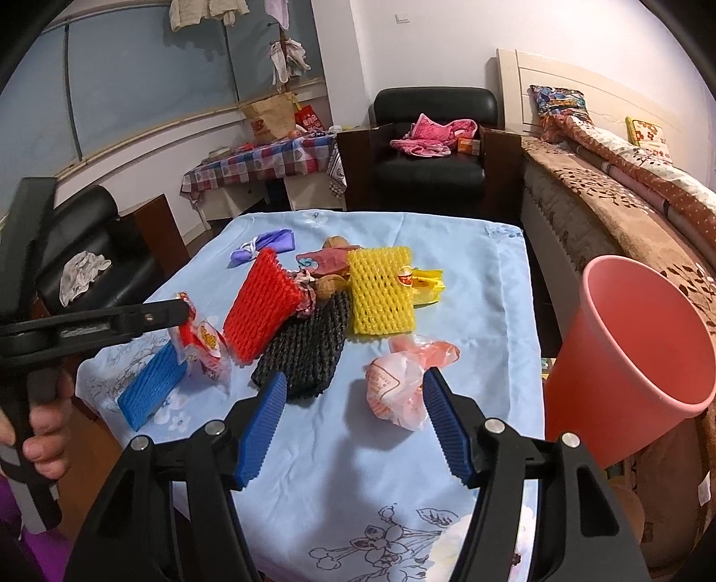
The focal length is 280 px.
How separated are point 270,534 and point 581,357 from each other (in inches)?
11.54

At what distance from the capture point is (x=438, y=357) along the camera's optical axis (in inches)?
7.14

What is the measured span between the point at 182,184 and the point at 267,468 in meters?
2.19

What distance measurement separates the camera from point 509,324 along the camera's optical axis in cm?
22.0

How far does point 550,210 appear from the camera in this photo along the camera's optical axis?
2.424 ft

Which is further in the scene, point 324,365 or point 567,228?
point 567,228

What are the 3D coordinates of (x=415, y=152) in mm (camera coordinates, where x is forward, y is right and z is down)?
(1231, 299, -775)

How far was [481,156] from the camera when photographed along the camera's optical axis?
115.1 cm

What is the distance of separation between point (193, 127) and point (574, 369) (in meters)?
2.46

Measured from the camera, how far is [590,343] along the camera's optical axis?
0.18 m

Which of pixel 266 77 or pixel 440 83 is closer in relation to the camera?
pixel 440 83

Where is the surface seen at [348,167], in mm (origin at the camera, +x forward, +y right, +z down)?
(1291, -41, -701)

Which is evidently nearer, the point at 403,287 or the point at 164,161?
the point at 403,287

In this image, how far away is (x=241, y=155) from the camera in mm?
1433

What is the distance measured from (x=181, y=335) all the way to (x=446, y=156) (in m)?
1.44

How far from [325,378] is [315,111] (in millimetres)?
2225

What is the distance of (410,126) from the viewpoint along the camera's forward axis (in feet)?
4.55

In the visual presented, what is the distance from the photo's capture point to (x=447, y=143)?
4.190ft

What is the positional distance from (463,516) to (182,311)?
224 mm

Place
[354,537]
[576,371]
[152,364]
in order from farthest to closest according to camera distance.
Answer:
1. [576,371]
2. [152,364]
3. [354,537]

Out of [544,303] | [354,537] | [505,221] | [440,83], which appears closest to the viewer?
[354,537]

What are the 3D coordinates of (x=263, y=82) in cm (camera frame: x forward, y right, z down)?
(164.4, -77.4, -185.6)

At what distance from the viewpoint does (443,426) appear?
0.09 meters
